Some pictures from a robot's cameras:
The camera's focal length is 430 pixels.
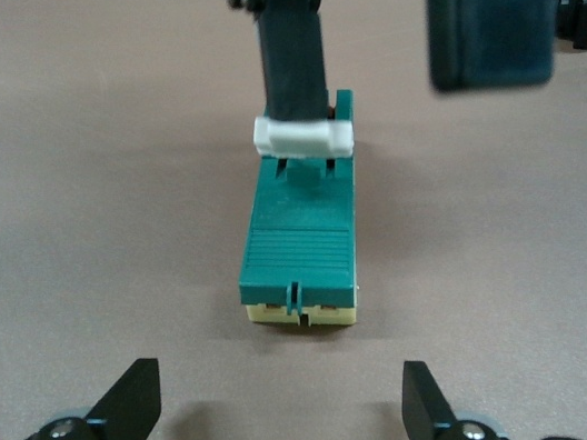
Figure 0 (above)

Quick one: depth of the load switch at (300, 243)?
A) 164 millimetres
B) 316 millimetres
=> A) 164 millimetres
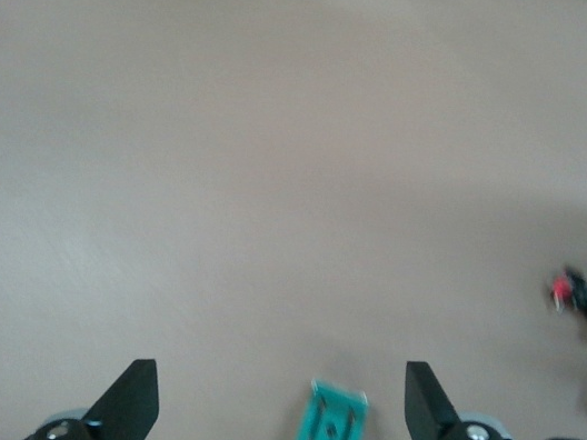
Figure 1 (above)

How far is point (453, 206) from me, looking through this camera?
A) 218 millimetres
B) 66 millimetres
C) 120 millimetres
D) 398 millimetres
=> D) 398 millimetres
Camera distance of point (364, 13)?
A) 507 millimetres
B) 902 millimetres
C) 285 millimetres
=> A) 507 millimetres
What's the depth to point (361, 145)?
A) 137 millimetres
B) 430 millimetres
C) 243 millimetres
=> B) 430 millimetres
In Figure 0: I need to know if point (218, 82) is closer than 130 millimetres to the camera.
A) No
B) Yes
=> A) No
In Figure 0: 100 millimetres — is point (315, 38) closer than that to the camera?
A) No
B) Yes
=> A) No
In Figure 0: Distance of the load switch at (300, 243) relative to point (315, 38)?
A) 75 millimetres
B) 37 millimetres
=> A) 75 millimetres
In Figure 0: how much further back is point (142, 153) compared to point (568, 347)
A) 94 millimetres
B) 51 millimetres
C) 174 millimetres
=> A) 94 millimetres
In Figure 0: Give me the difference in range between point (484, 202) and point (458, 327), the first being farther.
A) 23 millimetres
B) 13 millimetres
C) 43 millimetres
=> C) 43 millimetres
